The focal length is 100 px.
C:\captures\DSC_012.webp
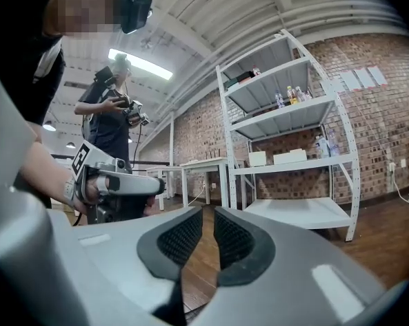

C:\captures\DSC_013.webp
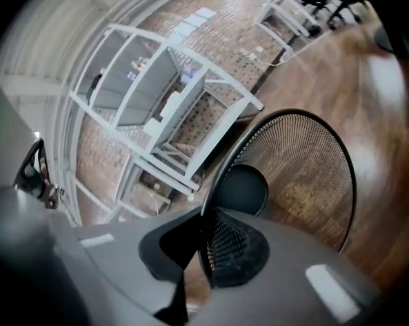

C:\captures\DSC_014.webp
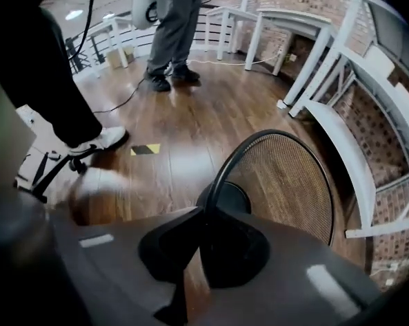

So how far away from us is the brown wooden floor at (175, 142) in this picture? 17.3 inches
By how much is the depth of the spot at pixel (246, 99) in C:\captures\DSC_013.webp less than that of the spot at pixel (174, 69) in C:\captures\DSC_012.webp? 40.6 inches
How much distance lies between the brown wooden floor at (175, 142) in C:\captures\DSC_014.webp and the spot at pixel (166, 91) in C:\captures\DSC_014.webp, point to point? 18.7 inches
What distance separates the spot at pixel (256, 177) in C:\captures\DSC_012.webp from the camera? 49.4 inches
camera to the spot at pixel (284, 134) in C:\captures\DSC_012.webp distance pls 40.2 inches
